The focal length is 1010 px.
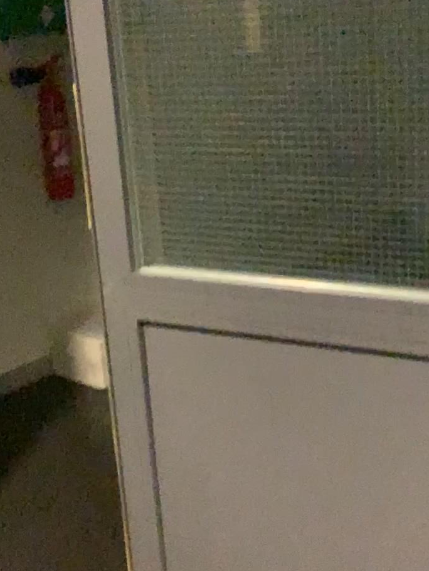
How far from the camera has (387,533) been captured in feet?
4.92

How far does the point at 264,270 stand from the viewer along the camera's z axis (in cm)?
149

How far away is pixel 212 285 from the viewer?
1511mm

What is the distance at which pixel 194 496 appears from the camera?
166cm

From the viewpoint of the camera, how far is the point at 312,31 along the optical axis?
52.5 inches

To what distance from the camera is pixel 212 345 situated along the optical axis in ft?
5.07

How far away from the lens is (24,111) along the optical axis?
12.2 ft

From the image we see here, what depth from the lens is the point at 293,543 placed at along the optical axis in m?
1.58

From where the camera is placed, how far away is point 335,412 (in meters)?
1.48
